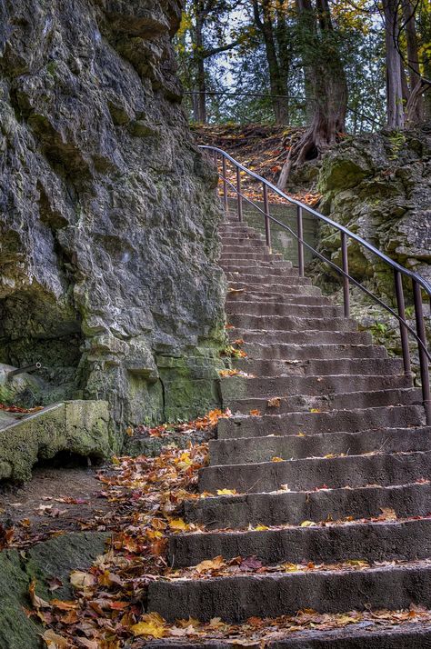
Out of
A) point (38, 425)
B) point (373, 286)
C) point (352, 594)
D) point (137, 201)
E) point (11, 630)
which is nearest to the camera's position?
point (11, 630)

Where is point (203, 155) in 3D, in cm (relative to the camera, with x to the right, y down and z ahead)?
(-14, -189, 719)

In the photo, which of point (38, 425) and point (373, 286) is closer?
point (38, 425)

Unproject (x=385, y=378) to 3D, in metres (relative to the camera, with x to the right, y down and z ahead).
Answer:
(1.58, 0.50, 5.92)

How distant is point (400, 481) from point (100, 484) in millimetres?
2214

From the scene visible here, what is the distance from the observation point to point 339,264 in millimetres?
10008

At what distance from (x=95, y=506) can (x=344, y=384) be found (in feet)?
8.51

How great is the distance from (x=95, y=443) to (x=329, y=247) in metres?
6.45

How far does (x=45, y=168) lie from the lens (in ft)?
17.6

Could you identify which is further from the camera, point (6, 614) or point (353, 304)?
point (353, 304)

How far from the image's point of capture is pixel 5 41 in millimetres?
4688

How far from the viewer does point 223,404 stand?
589 centimetres

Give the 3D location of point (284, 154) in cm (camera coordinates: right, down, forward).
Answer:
(161, -399, 1504)

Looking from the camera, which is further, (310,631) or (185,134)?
(185,134)

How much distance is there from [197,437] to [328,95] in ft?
34.8

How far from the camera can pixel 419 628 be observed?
109 inches

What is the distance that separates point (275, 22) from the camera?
57.6ft

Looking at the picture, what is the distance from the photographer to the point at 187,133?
7234 mm

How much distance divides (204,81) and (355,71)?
550 centimetres

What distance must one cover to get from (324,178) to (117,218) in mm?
6043

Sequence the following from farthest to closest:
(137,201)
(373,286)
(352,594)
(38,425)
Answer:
(373,286) → (137,201) → (38,425) → (352,594)

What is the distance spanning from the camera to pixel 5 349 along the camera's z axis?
577 centimetres

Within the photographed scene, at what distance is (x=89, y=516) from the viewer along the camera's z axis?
13.8 ft
